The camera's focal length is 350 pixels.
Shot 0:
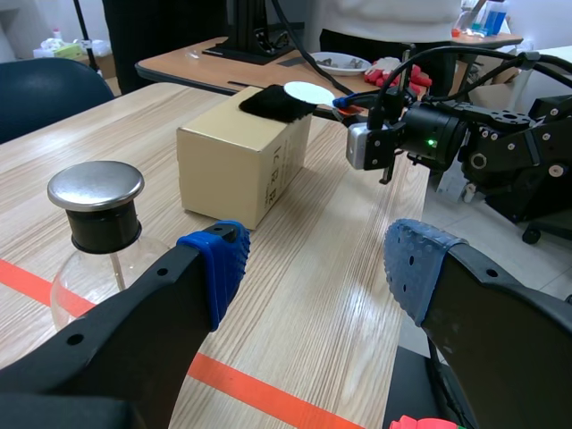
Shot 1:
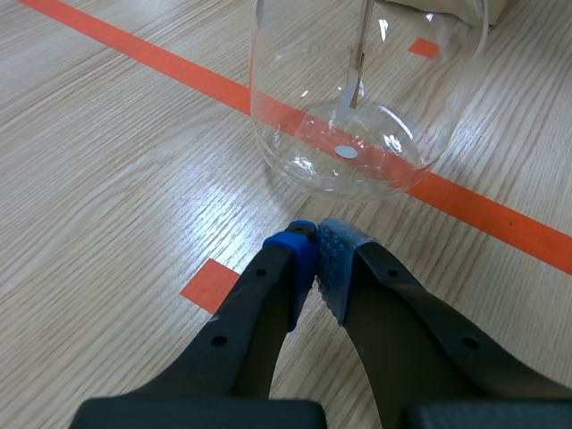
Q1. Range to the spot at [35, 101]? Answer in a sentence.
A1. The spot at [35, 101] sits 215 millimetres from the camera.

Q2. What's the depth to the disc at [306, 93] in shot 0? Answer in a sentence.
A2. Seen from the camera, the disc at [306, 93] in shot 0 lies at a depth of 444 millimetres.

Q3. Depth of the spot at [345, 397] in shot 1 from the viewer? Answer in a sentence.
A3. Relative to the camera, the spot at [345, 397] in shot 1 sits at a depth of 122 millimetres.

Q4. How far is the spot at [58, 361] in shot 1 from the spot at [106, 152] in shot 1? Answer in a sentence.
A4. The real-world distance between the spot at [58, 361] in shot 1 and the spot at [106, 152] in shot 1 is approximately 109 millimetres.

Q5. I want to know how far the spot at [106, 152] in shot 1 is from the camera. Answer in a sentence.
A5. The distance from the camera to the spot at [106, 152] in shot 1 comes out to 190 millimetres.

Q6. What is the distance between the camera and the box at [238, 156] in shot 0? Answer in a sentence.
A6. The camera is separated from the box at [238, 156] in shot 0 by 350 millimetres.

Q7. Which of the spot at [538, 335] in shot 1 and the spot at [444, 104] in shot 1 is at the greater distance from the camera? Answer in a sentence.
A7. Comparing how far the spot at [538, 335] in shot 1 and the spot at [444, 104] in shot 1 are from the camera, the farther is the spot at [444, 104] in shot 1.

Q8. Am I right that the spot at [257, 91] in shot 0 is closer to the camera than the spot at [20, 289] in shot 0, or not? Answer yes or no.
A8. no

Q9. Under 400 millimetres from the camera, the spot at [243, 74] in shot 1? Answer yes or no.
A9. yes

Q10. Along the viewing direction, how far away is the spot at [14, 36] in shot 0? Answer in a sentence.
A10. The camera is separated from the spot at [14, 36] in shot 0 by 1998 millimetres.

